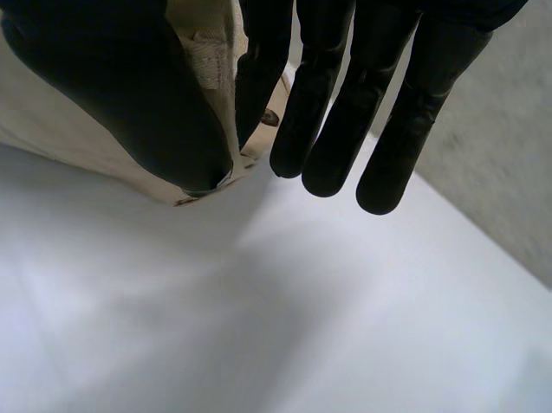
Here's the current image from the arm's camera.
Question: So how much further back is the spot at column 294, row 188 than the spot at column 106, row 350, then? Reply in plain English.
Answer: The spot at column 294, row 188 is farther by 6.9 in.

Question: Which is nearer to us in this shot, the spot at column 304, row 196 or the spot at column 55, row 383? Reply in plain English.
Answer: The spot at column 55, row 383 is nearer the lens.

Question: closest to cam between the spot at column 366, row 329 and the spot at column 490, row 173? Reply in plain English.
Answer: Closer: the spot at column 366, row 329

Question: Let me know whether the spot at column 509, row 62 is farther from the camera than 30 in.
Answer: Nope

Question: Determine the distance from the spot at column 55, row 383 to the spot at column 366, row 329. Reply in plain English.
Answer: Around 7.2 in.

